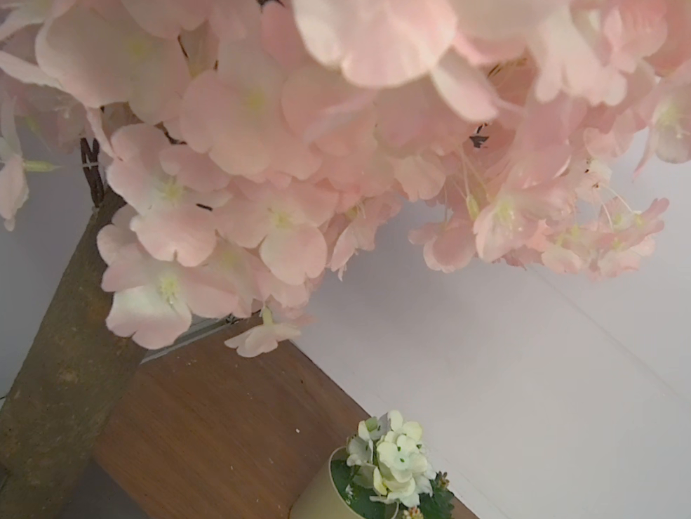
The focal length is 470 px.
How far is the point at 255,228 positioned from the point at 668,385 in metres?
0.589

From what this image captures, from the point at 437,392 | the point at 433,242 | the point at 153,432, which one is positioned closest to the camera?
the point at 433,242

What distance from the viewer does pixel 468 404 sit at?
62.7 cm

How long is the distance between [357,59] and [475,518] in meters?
0.702

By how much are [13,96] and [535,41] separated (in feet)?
0.544

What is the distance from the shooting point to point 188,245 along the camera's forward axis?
14.9 centimetres

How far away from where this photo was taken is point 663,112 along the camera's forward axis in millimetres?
138

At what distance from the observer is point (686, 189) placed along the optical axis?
0.510 meters

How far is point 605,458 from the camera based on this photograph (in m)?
0.569

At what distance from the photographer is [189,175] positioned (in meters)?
0.145

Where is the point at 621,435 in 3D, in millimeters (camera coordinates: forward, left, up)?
(561, -354, -210)

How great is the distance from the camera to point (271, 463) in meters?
0.503

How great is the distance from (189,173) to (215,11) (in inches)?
1.88

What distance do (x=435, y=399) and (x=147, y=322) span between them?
54.3cm

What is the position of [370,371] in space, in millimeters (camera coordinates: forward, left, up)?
(675, -38, -154)

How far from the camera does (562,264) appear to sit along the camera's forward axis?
0.272 metres

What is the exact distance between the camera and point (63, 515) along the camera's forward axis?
35.4 centimetres

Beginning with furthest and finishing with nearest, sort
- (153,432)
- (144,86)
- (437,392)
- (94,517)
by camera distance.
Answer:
(437,392) > (153,432) > (94,517) > (144,86)

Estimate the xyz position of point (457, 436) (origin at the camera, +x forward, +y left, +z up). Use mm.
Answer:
(637, -159, -233)

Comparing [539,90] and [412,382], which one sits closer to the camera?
[539,90]

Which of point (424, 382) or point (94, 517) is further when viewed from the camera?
point (424, 382)

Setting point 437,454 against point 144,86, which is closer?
point 144,86

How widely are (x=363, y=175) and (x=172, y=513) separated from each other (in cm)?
37.3
